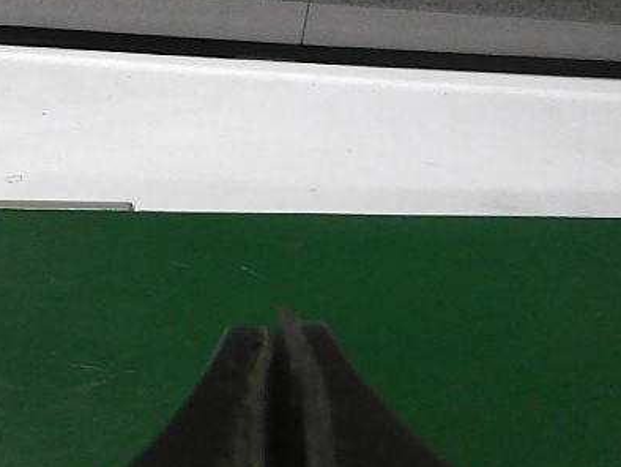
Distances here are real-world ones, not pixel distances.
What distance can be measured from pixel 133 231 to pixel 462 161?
24.6cm

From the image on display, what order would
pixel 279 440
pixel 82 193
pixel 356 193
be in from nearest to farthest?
pixel 279 440 → pixel 82 193 → pixel 356 193

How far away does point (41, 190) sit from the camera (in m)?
0.448

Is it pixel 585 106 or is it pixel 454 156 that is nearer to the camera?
pixel 454 156

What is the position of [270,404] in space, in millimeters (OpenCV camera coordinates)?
(-5, 23, 104)

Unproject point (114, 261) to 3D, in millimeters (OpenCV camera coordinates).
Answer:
(-90, 13, 350)

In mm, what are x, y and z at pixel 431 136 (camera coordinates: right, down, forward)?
(81, -66, 525)

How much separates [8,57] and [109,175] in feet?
0.407

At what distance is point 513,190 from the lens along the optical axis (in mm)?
508

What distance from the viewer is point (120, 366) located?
12.67 inches

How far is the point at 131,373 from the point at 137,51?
0.284 m

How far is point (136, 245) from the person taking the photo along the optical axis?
35.6 centimetres

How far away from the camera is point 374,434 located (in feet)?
0.269

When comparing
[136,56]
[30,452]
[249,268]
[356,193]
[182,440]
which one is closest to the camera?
[182,440]

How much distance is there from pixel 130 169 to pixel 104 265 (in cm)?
13.4

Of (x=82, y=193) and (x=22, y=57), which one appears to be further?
(x=22, y=57)

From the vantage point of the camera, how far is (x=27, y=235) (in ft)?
1.146

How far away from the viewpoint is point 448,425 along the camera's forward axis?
13.02 inches

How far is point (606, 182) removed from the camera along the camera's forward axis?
1.722 feet

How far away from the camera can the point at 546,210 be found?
502 mm

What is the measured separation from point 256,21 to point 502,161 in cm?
19.1

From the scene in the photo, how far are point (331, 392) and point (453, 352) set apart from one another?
26.8 cm

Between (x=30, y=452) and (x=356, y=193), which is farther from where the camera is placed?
(x=356, y=193)
